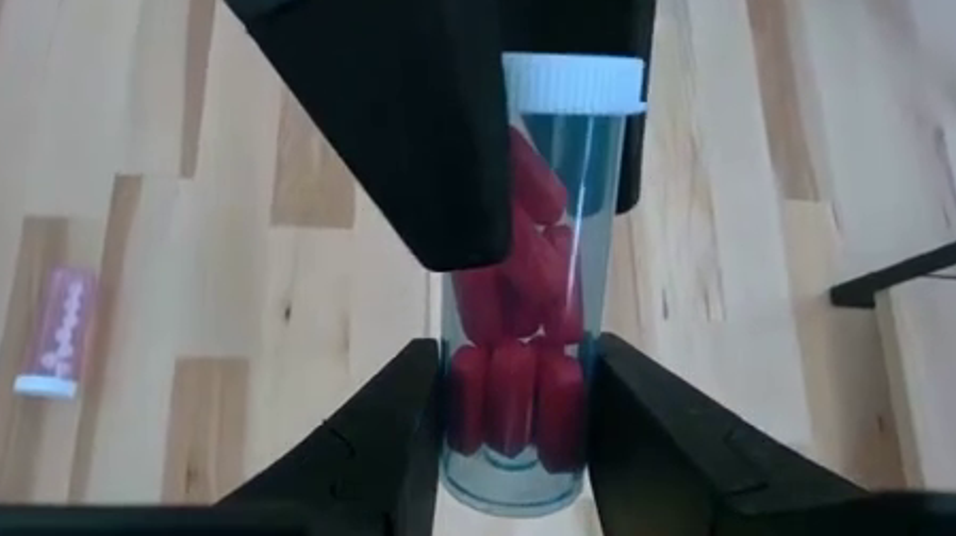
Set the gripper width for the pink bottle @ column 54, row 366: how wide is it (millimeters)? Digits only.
25
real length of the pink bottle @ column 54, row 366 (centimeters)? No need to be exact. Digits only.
7
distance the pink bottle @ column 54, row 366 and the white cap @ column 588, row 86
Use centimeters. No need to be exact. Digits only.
34
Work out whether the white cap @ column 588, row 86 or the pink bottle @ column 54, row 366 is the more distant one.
pink bottle
